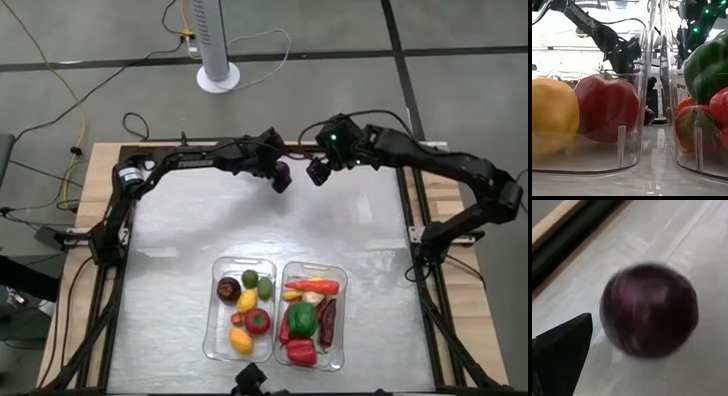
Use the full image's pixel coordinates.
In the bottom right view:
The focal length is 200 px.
Input: For a straight-on approach to the dark purple ball @ (649,310), what lateral and vertical repositioning does the gripper need first?
Output: left by 0.3 inches, then up by 0.1 inches
Input: In gripper-forward terms, how far away is the dark purple ball @ (649,310) from the tips?
Output: 0.4 inches
